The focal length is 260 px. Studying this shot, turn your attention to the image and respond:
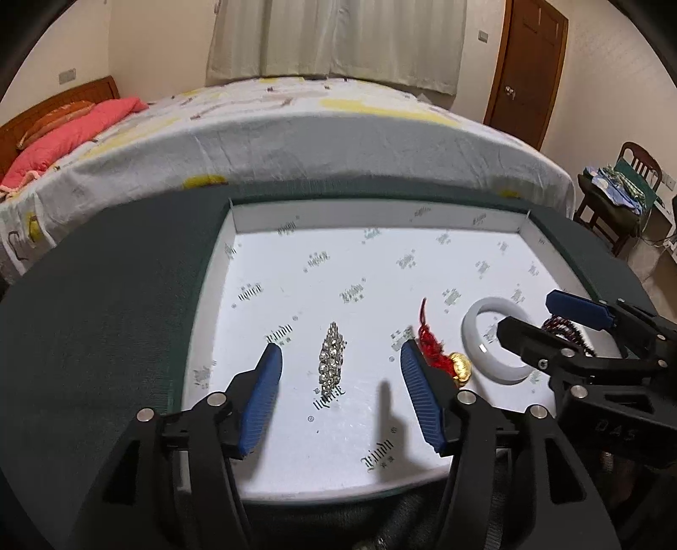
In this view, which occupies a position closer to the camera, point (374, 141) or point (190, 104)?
point (374, 141)

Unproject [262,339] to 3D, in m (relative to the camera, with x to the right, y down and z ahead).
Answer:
(-0.048, 0.035, 0.150)

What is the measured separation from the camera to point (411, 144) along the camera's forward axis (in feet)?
1.181

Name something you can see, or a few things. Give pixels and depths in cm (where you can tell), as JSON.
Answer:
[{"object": "white jade bangle", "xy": [478, 338]}, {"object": "wooden door", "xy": [528, 71]}, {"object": "bed", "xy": [295, 126], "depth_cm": 33.0}, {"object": "white printed tray", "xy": [237, 220], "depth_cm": 20.9}, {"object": "red knotted charm", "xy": [431, 345], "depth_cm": 14.7}, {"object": "rhinestone bracelet", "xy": [332, 360]}]

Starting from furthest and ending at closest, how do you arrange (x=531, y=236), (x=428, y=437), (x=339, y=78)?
(x=339, y=78)
(x=531, y=236)
(x=428, y=437)

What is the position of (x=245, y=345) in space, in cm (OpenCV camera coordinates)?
(-5.9, 3.7, 14.6)

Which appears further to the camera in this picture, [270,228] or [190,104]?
[190,104]

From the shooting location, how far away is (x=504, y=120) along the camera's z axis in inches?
59.29

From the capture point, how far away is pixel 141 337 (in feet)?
0.470

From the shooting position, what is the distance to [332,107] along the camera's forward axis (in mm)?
363

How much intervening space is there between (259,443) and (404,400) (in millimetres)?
81

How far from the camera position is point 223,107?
0.451 meters

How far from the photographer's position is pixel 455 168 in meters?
0.385

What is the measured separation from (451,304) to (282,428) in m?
0.143

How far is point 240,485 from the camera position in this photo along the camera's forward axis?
9.0cm

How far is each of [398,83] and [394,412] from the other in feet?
5.922

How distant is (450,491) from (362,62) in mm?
1808

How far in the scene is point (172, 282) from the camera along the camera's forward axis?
0.183 m
